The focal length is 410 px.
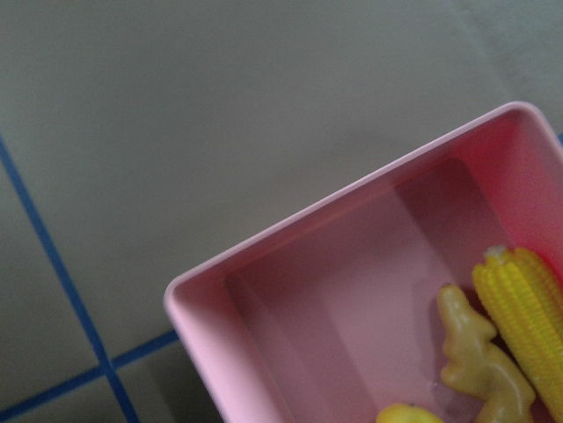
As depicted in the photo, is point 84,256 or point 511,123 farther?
point 84,256

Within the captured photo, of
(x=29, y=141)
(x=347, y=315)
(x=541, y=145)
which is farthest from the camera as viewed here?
(x=29, y=141)

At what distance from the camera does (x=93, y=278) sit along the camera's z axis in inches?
13.75

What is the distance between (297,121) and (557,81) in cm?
20.9

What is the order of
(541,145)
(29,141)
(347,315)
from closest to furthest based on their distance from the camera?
(541,145)
(347,315)
(29,141)

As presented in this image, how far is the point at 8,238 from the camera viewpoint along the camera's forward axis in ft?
1.170

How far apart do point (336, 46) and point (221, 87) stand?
0.335 ft

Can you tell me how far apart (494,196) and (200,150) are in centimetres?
23.8

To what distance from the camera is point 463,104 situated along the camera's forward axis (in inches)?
12.98

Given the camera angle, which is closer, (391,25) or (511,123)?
(511,123)

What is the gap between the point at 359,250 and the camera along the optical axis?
0.329 metres

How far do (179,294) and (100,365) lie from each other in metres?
0.153

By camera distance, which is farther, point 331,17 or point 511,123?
point 331,17

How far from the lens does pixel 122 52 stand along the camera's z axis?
355 mm

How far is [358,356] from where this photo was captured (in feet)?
1.069

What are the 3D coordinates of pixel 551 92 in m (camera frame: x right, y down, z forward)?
(0.214, -0.096, 0.324)

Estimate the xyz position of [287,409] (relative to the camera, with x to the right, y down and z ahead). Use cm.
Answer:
(0.4, 15.5, 32.5)

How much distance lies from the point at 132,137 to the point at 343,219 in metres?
0.193

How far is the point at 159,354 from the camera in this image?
0.342 meters

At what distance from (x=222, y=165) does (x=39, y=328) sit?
0.211 metres

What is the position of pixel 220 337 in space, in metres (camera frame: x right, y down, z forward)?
(-0.042, 0.085, 0.281)

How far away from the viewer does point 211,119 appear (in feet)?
1.136

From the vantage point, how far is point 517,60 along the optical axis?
0.327 meters
